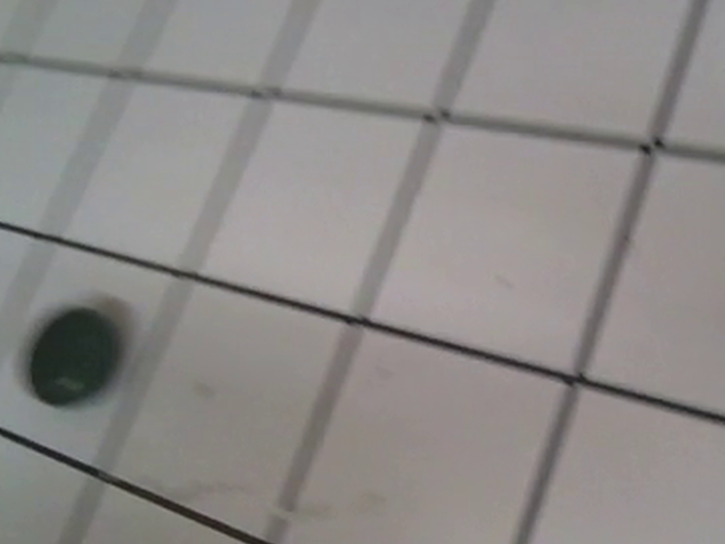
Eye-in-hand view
To fit around the dark blob at <75, 355>, the fingers should spread 5 cm.
Seen from the camera, the dark blob at <75, 355> lies at a depth of 37 cm.
